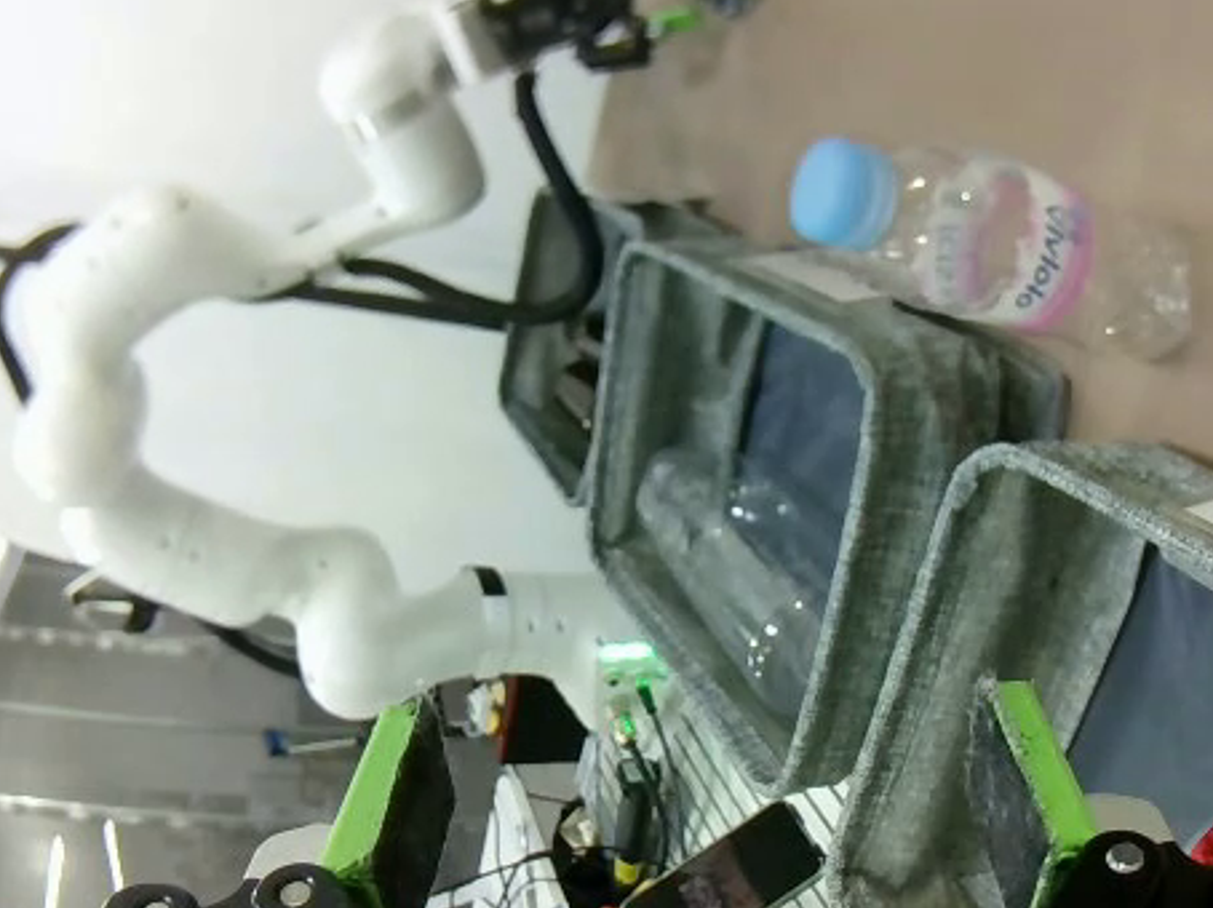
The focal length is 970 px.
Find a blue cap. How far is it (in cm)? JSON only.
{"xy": [848, 180], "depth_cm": 27.3}
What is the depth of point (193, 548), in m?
0.84
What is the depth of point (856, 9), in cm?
57.4
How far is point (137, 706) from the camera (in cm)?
365.4
